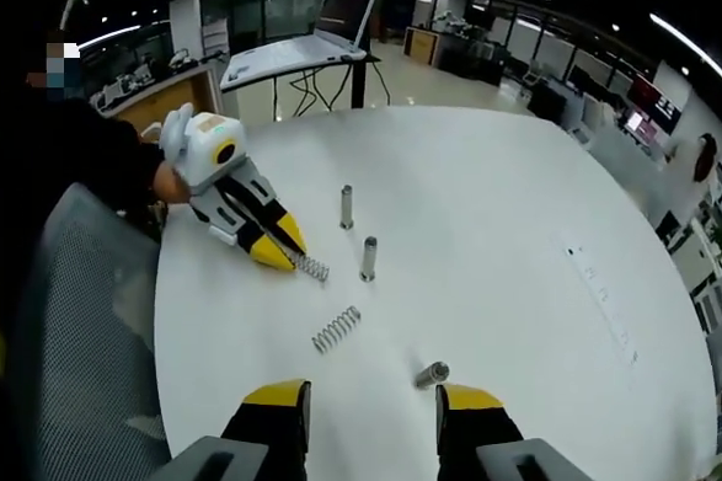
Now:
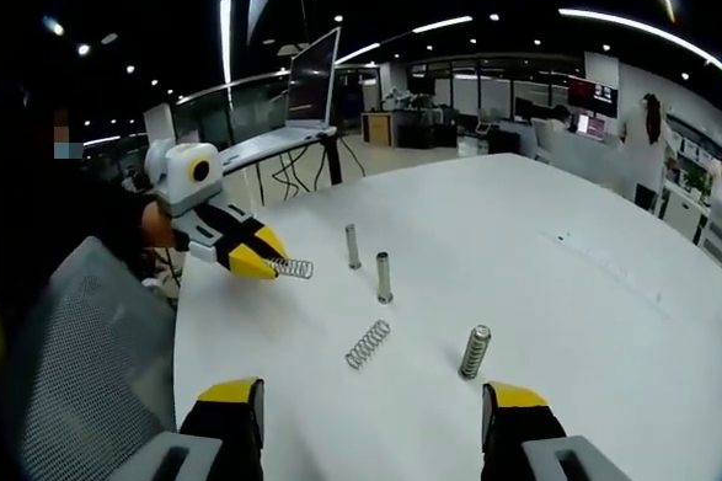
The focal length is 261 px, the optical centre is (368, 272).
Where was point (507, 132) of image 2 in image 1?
[554, 92]
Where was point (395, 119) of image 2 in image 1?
[442, 42]
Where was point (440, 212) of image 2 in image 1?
[457, 176]
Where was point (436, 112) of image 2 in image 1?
[486, 47]
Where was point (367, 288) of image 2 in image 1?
[352, 257]
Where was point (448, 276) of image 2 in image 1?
[439, 265]
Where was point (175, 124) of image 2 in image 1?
[202, 12]
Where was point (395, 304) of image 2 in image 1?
[375, 285]
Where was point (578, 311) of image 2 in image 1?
[552, 348]
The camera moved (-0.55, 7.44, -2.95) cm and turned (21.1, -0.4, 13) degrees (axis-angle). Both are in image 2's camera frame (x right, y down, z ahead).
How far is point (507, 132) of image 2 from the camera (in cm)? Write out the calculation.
Match in image 1: (554, 92)
Lens distortion: too large to triangulate
Estimated depth ≈ 345.1 cm
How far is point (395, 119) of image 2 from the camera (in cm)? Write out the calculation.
Match in image 1: (442, 42)
Lens distortion: too large to triangulate
Estimated depth ≈ 427.4 cm
